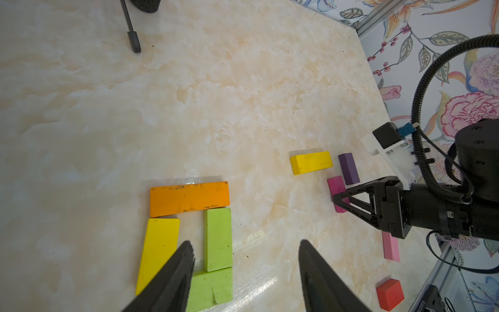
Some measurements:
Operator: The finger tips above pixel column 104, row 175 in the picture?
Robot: no
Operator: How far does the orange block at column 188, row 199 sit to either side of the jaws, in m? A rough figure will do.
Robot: 0.06 m left
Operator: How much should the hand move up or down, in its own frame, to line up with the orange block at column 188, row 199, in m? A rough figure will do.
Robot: 0.04 m down
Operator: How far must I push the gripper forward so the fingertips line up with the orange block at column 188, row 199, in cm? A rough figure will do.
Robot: 9 cm
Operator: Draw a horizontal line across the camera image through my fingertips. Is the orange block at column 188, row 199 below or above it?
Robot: above
